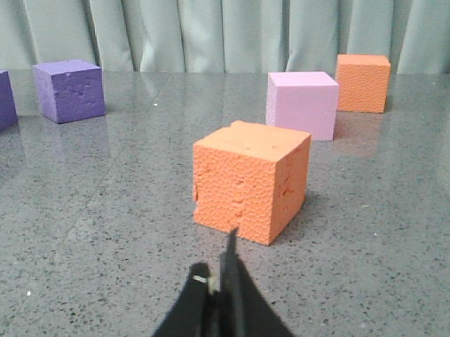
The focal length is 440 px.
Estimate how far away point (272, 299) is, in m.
0.24
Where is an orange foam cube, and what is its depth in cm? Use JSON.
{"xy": [249, 165], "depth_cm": 26.8}
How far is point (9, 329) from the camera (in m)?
0.22
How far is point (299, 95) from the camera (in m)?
0.43
